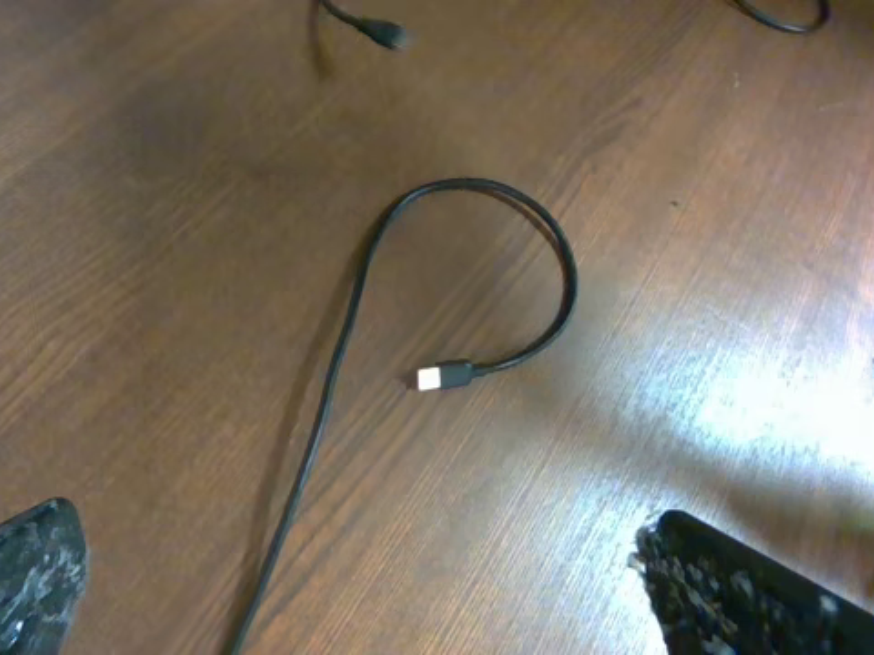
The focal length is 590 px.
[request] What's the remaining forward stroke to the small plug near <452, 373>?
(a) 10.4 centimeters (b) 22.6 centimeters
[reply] b
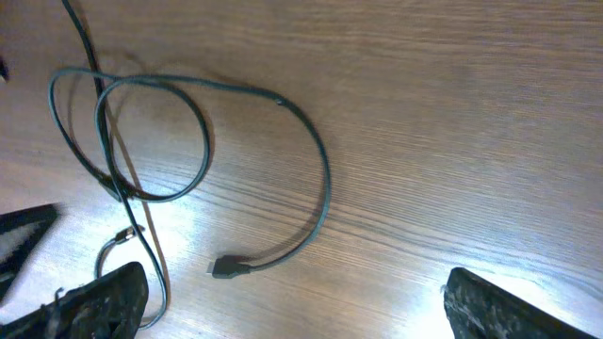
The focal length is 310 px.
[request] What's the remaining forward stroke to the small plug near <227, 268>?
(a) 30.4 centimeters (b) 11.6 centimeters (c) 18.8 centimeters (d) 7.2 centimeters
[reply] c
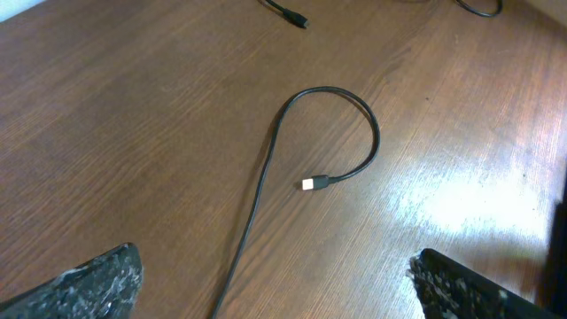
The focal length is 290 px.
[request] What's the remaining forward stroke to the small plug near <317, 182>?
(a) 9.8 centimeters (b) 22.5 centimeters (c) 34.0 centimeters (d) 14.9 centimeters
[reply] b
